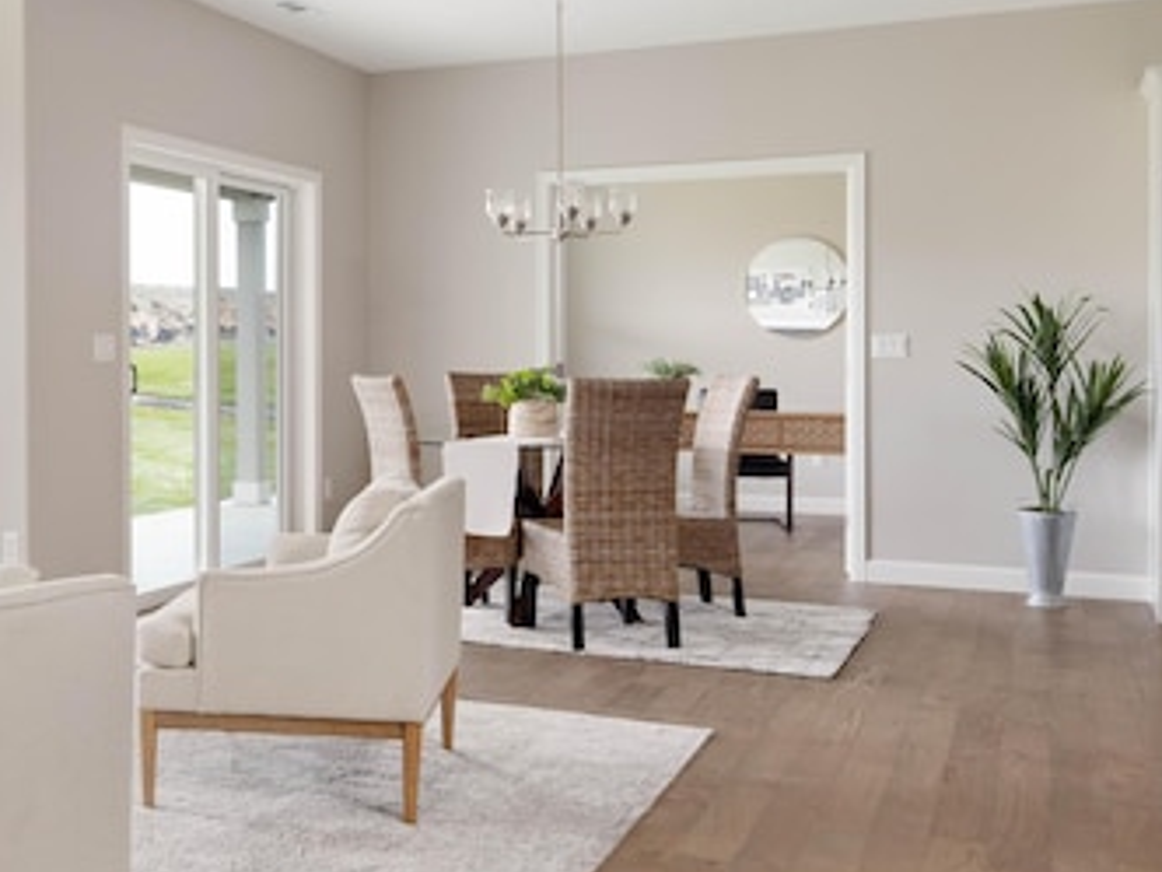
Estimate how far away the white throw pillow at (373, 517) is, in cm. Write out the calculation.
Opposite edges: (329, 555), (410, 483)
Actual span ≈ 28.2 cm
Apparent span = √((410 - 329)² + (555 - 483)²) = 108 px
Focal length ≈ 1450 px
Depth = focal length × actual span / apparent span = 1450 × 28.2 / 108 = 378.6 cm
